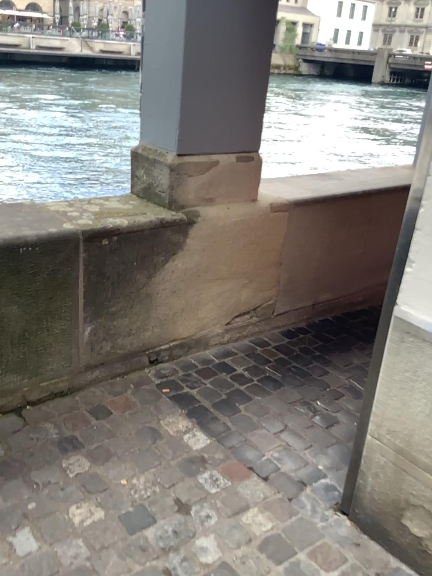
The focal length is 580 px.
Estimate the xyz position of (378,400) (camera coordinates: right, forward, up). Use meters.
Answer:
(0.46, 1.67, -0.32)

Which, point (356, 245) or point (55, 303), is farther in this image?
point (356, 245)

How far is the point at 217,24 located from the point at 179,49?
0.59 ft

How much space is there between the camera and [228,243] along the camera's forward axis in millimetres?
2608

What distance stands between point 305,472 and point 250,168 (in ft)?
4.34

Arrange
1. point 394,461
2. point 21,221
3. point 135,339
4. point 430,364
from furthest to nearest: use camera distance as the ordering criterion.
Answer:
point 135,339 > point 21,221 > point 394,461 > point 430,364

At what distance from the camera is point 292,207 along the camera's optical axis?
9.15 ft

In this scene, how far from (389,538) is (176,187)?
149 centimetres

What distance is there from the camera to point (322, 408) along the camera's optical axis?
2371 millimetres

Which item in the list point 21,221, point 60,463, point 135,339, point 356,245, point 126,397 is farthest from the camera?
point 356,245

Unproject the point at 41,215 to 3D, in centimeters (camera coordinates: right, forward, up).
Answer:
(-66, 217, 27)

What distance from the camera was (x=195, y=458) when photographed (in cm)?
202

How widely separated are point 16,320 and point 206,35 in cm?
130

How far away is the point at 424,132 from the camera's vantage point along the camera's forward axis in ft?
4.72

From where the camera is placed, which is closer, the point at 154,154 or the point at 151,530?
the point at 151,530

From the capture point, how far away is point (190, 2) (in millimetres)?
2172

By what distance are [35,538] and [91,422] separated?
545 mm

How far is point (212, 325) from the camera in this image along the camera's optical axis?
8.96 ft

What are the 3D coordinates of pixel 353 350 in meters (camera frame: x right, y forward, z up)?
(0.66, 2.85, -0.30)

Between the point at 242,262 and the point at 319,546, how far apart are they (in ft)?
4.35

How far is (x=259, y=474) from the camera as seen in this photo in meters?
1.97

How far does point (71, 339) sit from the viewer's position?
2266mm

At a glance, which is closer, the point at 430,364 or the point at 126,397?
the point at 430,364
